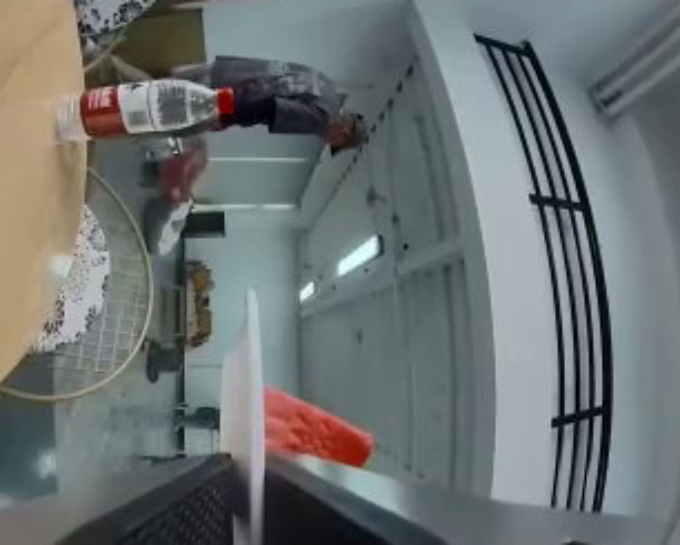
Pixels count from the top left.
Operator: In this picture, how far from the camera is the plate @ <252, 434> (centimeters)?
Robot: About 9.3 centimeters from the camera.
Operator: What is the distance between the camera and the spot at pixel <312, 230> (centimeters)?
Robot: Around 548.6 centimeters.
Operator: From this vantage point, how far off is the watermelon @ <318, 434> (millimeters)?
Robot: 133 millimeters.
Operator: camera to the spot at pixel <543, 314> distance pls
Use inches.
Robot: Maybe 74.9 inches.
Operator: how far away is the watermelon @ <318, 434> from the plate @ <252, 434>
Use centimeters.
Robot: approx 4.8 centimeters
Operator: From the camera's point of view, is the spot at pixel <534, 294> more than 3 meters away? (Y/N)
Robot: N
